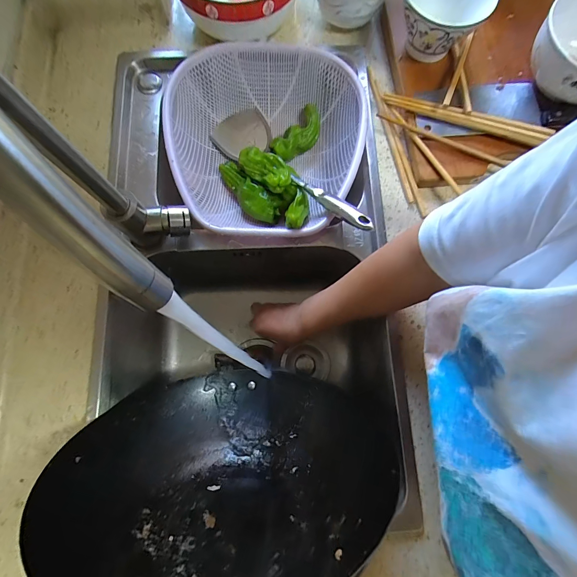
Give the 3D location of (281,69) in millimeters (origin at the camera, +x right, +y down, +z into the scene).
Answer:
(-12, -357, 517)

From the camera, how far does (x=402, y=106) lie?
46.5 centimetres

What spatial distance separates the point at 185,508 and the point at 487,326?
1.283ft

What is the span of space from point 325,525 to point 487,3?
0.76m

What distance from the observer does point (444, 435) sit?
244mm

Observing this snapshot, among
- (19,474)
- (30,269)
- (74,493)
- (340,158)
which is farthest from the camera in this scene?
(340,158)

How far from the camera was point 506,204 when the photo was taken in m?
0.22

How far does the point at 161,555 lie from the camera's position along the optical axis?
324 millimetres

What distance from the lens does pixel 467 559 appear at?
0.703 feet

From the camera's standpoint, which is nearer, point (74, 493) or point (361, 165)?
point (74, 493)

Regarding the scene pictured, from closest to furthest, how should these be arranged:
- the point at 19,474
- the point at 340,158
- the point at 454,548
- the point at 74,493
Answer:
the point at 454,548
the point at 74,493
the point at 19,474
the point at 340,158

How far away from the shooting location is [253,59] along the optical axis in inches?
19.96

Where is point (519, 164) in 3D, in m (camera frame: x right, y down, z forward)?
(0.160, -0.086, 0.220)

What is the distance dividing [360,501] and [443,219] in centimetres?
29.9

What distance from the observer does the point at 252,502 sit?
1.276 feet

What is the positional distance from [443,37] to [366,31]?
0.15 metres

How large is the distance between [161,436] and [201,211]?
1.041 ft

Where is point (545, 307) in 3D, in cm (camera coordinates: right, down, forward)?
(13.2, 1.0, 16.3)

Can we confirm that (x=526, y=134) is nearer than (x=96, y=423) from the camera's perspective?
No

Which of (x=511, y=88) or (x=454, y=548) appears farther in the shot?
(x=511, y=88)

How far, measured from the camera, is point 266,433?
0.47m

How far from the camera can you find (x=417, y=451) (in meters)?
0.38

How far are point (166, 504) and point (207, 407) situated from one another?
131 mm
